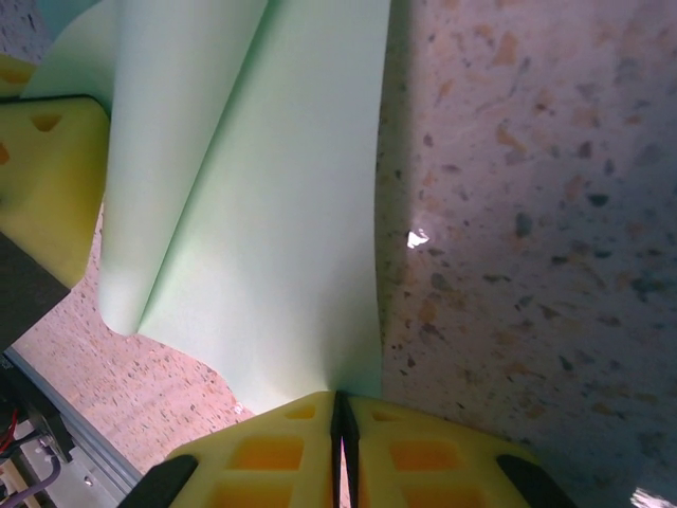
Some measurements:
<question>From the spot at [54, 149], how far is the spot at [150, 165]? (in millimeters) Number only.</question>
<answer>18</answer>
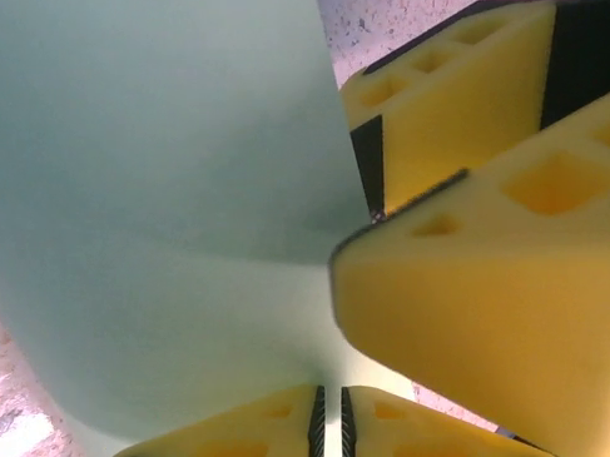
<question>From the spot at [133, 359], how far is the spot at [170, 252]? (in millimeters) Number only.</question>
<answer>21</answer>
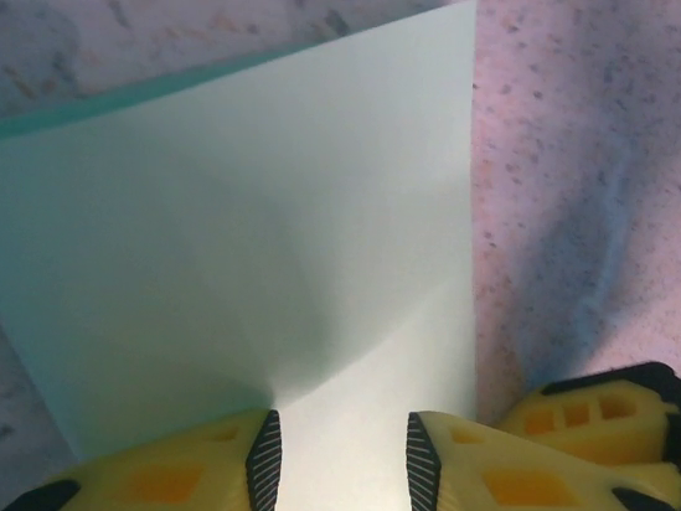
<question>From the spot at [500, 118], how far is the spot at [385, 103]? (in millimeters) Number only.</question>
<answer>38</answer>
